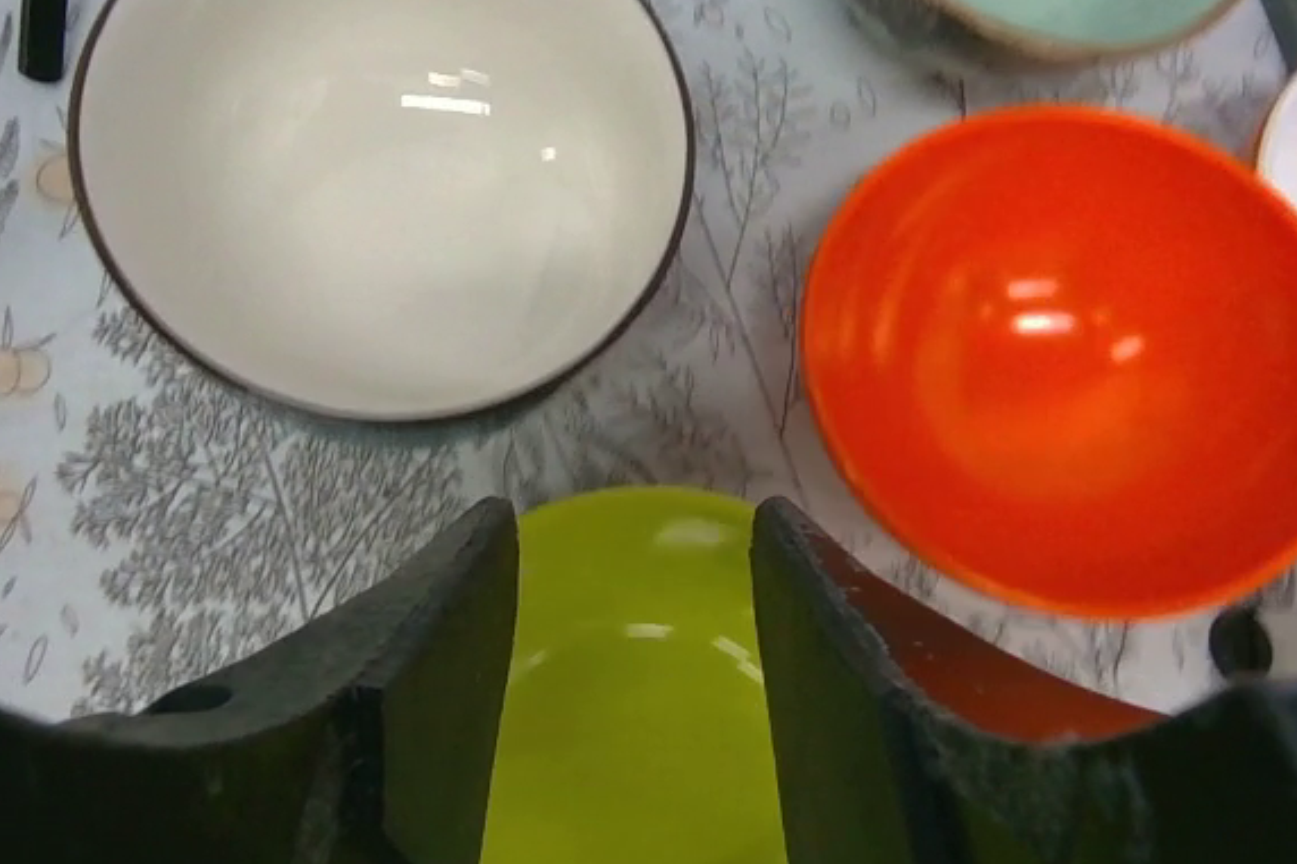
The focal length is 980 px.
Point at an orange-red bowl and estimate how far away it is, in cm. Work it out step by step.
Pixel: (1084, 354)
Edges: (1070, 614), (1103, 112)
Span in the image = sqrt((1103 - 1070)^2 + (614 - 112)^2) = 503 px
Physical span: about 10.7 cm
Depth = focal length * physical span / span in the image = 980 * 10.7 / 503 = 20.8 cm
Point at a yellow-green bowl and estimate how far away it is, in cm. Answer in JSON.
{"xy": [631, 729], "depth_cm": 21.7}
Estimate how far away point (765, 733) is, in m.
0.221
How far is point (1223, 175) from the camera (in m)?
0.207
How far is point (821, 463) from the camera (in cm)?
24.6
